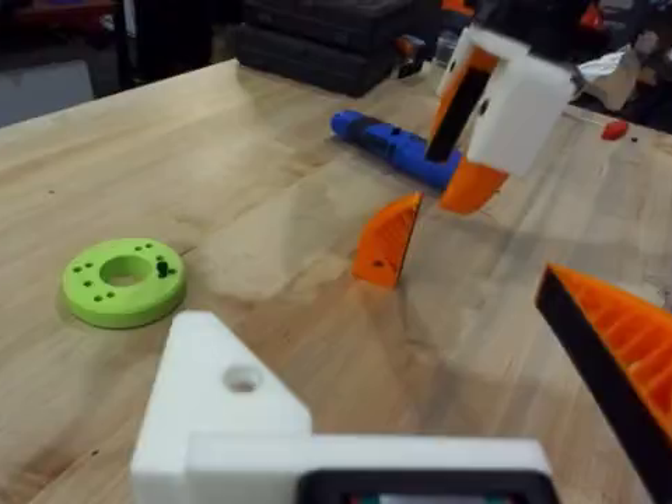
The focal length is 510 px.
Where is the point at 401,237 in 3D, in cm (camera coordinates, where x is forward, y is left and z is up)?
(41.6, -5.2, 1.2)

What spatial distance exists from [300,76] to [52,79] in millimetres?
1009

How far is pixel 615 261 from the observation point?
53.3 centimetres

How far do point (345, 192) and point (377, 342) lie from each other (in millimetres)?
221

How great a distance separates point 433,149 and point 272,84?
0.459m

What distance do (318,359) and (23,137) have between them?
0.446 m

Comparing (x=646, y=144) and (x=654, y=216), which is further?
(x=646, y=144)

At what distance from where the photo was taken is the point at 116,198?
1.620 feet

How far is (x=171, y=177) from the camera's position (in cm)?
53.9

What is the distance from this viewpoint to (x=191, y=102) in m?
0.701

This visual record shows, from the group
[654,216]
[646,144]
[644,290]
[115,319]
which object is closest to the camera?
[115,319]

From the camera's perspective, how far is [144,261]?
15.79 inches

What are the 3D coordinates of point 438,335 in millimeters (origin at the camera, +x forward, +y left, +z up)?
(409, -81, -66)

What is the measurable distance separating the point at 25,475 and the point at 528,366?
34.4 cm

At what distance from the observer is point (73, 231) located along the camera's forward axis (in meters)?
0.443

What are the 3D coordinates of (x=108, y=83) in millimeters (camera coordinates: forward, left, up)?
(2366, 1077, 798)

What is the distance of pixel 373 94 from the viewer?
0.820 metres

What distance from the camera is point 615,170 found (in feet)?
2.359

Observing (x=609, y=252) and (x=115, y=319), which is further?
(x=609, y=252)

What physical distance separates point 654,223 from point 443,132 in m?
0.355

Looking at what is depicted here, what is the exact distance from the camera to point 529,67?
0.844 feet

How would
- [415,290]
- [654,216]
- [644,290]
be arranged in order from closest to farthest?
[415,290], [644,290], [654,216]
